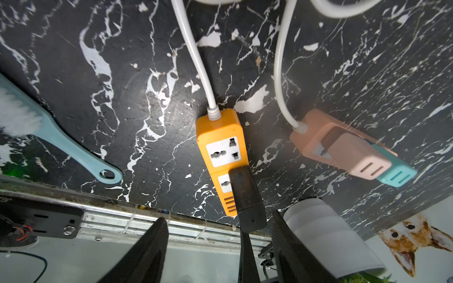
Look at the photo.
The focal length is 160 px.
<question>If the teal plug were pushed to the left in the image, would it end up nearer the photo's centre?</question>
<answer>yes</answer>
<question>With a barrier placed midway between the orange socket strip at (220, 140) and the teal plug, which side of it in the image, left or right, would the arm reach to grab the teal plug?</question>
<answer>right</answer>
